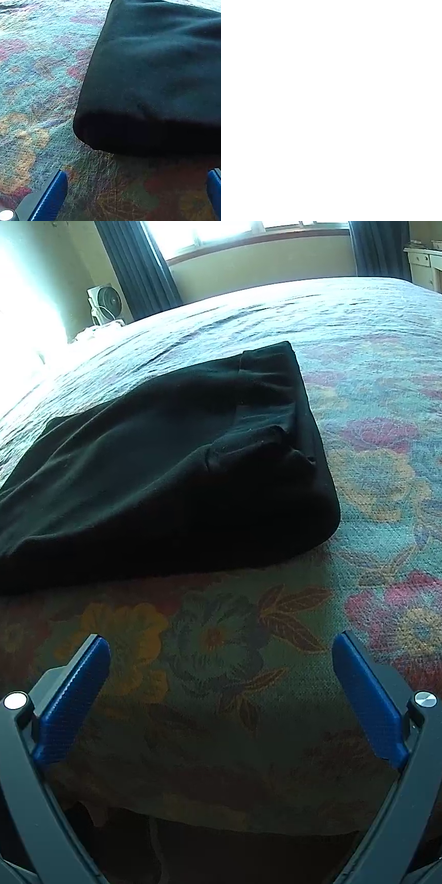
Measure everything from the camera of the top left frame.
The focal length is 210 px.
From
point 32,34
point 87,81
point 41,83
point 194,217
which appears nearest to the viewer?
point 194,217

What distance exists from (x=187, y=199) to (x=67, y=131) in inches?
3.78

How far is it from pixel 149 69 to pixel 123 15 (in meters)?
0.104

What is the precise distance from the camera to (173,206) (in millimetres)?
116

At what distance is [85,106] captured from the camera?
0.419 ft

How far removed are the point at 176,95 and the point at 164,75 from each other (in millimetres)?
21

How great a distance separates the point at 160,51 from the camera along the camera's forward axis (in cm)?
17.2

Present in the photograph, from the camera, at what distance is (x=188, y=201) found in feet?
0.387

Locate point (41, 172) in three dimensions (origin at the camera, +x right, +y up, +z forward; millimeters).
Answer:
(-47, -40, 131)

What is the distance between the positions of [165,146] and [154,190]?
0.029 meters

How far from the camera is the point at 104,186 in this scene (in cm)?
12.5

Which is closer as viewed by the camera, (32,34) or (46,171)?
(46,171)

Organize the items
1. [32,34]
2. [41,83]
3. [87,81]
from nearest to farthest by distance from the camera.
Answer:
[87,81] → [41,83] → [32,34]

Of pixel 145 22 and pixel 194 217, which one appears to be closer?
pixel 194 217

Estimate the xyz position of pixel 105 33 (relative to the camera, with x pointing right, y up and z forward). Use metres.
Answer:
(-0.006, 0.075, 0.196)

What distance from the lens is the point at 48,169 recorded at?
5.20 inches

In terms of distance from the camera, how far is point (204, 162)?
13.6 cm

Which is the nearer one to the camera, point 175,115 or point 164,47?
point 175,115

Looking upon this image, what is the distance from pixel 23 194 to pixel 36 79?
0.371ft

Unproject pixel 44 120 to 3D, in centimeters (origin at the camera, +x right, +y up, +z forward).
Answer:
(-5.2, -0.8, 16.1)

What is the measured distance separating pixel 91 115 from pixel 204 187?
0.287ft

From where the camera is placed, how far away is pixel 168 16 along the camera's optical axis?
0.740ft

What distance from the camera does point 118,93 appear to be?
0.445 ft
